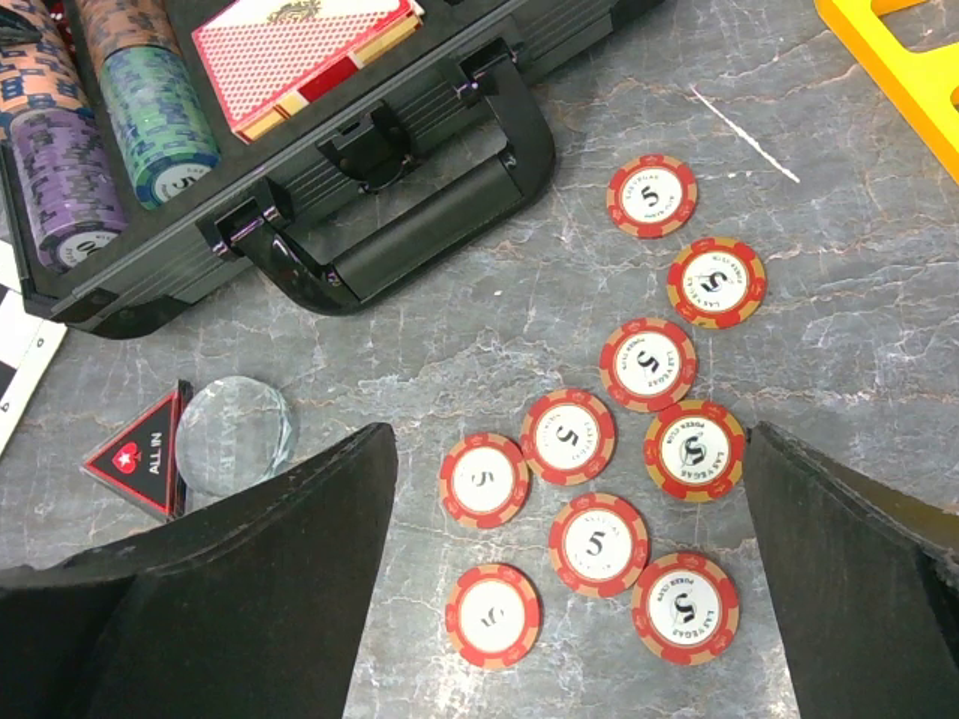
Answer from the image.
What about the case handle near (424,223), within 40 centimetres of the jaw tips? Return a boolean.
True
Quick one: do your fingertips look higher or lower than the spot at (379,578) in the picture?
Higher
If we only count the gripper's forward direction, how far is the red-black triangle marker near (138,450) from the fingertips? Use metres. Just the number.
0.081
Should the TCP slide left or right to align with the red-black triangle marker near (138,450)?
left
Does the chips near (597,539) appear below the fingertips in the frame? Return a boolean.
True
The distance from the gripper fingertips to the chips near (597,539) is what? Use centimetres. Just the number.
11.9
